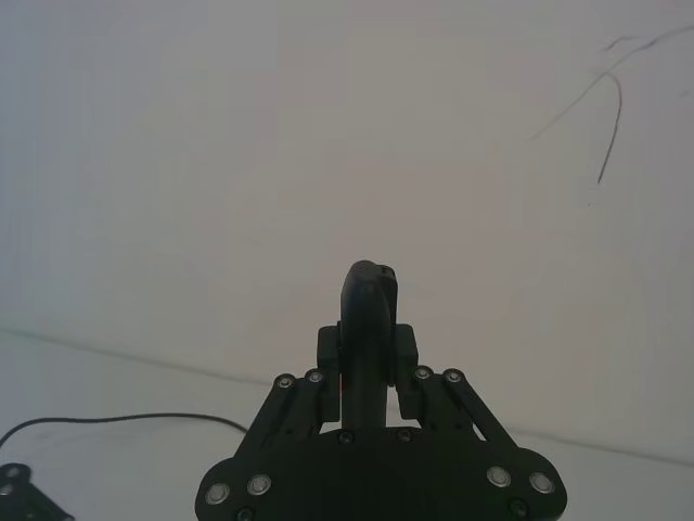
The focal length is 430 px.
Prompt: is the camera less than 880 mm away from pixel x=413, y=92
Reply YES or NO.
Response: YES

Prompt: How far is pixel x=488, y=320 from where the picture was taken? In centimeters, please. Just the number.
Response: 49.5

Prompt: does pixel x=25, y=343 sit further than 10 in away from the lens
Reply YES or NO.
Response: YES

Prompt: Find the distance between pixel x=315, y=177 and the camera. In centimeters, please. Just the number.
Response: 50.2

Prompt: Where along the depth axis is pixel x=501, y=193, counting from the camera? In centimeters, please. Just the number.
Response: 45.5

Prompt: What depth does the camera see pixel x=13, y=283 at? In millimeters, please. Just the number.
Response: 685

